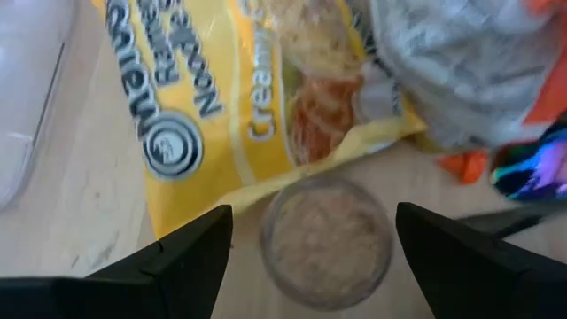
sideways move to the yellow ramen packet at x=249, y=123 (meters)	left: 0.02
